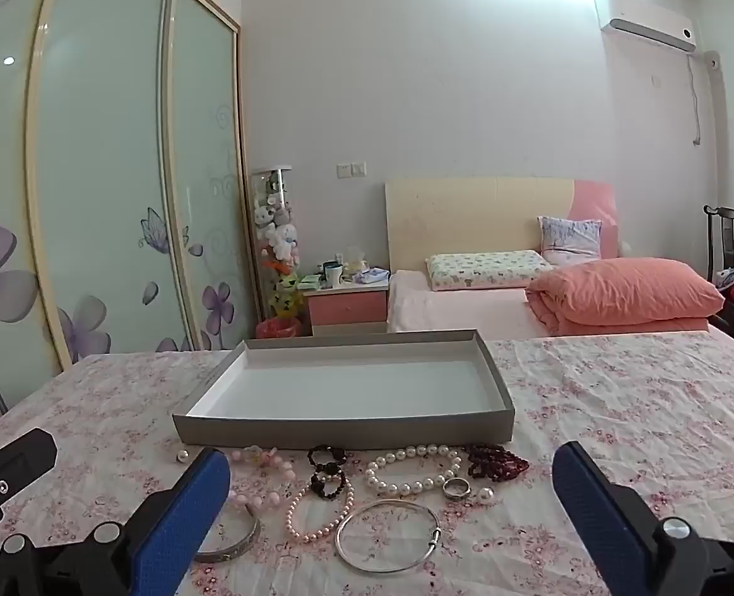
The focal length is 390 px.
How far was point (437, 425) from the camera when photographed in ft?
1.034

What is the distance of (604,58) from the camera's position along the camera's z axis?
6.408 ft

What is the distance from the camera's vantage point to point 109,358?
0.626m

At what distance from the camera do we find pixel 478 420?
1.022ft

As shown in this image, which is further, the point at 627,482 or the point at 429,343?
the point at 429,343

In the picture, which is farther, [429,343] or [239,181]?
[239,181]

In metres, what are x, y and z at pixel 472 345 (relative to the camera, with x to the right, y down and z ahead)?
(0.139, 0.062, 0.501)

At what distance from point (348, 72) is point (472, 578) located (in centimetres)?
256.9

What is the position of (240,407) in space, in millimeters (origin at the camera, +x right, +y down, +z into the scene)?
(-148, 124, 422)

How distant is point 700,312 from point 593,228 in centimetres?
120.2

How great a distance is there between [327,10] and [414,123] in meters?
1.030

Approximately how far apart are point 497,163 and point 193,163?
68.98 inches

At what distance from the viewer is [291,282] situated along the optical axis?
2.338 metres

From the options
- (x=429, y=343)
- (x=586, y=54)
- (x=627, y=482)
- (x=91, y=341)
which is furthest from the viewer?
(x=586, y=54)

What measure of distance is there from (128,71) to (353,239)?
166.5 centimetres

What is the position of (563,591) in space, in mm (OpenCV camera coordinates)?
(115, 172, 160)

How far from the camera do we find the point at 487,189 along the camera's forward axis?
2.236 metres

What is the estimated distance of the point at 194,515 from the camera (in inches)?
3.09

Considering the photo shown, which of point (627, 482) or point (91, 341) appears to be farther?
point (91, 341)

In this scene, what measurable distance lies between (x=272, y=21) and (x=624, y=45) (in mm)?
2452

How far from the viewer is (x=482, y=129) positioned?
220.2 centimetres

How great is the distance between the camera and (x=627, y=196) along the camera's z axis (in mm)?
2189

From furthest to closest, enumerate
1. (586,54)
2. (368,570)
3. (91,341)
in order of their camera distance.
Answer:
(586,54) > (91,341) > (368,570)
